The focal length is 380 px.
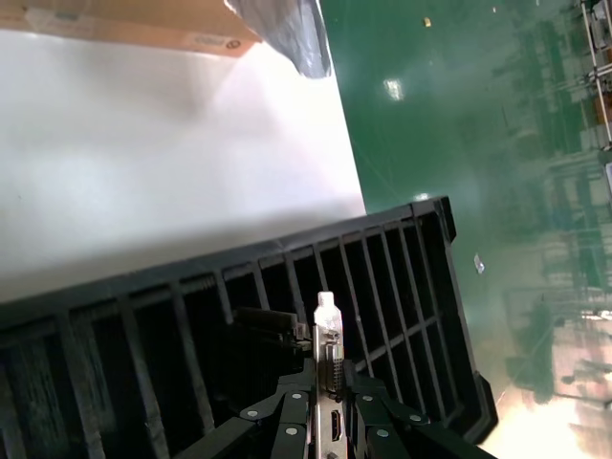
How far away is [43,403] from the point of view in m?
0.325

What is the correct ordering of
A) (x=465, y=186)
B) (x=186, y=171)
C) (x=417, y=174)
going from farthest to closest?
1. (x=465, y=186)
2. (x=417, y=174)
3. (x=186, y=171)

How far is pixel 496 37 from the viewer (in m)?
3.119

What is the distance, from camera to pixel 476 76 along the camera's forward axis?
9.111 feet

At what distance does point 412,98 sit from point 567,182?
103.69 inches

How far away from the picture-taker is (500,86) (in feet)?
9.977

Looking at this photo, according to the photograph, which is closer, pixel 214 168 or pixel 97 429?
pixel 97 429

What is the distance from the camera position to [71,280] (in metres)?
0.360

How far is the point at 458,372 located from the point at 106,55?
23.90 inches

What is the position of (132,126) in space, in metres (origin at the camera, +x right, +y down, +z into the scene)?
(-0.196, -0.118, 0.417)

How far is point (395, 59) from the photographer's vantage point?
2104 mm

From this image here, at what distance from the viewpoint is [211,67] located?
19.47 inches

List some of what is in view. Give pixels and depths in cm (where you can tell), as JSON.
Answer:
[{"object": "graphics card", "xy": [327, 338]}, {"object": "black container", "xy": [192, 316], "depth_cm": 31.9}]

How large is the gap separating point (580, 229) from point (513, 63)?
1.898m

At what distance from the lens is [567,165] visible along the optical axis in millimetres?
3863

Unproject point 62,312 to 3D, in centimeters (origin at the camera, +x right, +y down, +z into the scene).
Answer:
(-15.5, 5.1, 23.5)

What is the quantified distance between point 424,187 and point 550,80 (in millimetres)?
2846

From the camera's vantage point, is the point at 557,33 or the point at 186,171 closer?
the point at 186,171
